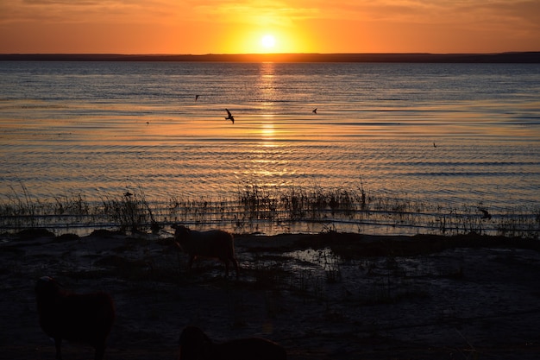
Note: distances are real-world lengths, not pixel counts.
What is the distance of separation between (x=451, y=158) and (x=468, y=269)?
23073mm

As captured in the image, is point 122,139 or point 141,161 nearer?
point 141,161

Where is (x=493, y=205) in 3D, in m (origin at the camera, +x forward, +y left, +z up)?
(25.69, -9.06, -1.01)

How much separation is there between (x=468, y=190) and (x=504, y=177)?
4.00m

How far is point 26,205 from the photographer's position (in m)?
25.1

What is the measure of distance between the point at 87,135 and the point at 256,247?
33.5 metres

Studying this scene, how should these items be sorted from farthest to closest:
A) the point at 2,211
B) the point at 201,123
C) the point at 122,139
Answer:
the point at 201,123
the point at 122,139
the point at 2,211

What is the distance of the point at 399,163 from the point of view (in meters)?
35.7

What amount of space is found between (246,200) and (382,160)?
1405 centimetres

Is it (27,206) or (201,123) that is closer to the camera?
(27,206)

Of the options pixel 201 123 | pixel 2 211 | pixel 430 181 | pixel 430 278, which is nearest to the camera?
pixel 430 278

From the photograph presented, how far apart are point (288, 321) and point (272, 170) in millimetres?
22396

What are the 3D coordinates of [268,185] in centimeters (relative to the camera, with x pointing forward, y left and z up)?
(2941, 6, -24)

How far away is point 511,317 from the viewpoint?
38.5 ft

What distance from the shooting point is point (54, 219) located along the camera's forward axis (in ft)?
75.3

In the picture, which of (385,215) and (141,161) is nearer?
(385,215)

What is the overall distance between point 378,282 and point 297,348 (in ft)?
14.0

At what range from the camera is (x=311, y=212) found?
944 inches

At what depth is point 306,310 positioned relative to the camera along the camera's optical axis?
12258 millimetres

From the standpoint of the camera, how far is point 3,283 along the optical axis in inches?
546

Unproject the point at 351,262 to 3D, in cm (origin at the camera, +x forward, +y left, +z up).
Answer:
(1594, -205, -206)

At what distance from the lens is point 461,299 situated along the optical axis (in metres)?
12.9

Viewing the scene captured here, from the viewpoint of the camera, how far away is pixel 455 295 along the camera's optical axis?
1309 cm
